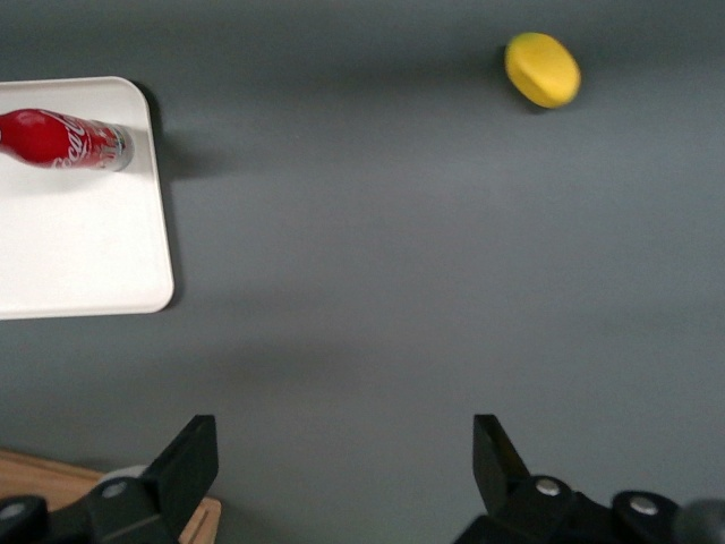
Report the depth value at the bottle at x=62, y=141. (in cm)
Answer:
38.3 cm.
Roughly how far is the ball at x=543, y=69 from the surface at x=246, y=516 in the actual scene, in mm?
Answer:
654 mm.
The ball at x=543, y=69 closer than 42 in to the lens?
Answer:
Yes.
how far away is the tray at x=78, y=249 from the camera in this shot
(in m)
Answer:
0.517 m.
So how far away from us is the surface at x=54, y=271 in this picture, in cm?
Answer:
52.2 cm.
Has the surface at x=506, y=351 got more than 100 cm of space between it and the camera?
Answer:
No.
